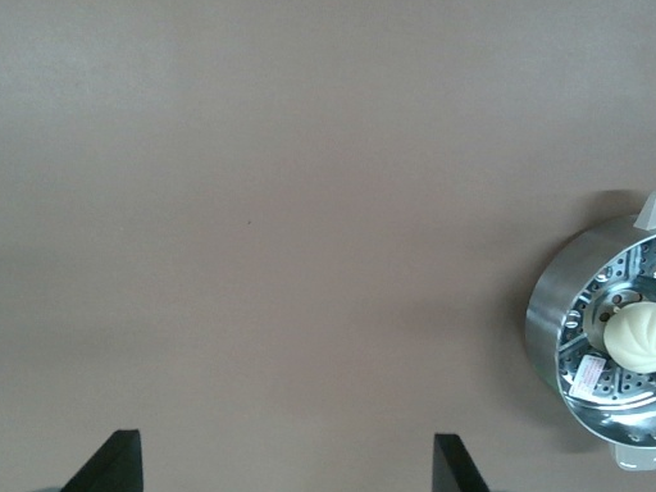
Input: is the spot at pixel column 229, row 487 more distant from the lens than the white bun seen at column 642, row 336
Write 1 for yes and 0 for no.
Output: 1
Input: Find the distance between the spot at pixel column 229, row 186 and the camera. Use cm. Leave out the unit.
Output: 51.4
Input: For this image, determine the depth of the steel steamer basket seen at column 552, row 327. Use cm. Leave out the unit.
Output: 49.2
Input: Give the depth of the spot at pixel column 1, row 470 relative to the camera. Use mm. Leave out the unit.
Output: 586
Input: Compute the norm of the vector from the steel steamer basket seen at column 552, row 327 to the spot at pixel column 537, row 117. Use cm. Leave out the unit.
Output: 21.3
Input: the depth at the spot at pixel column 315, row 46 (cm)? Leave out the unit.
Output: 48.5
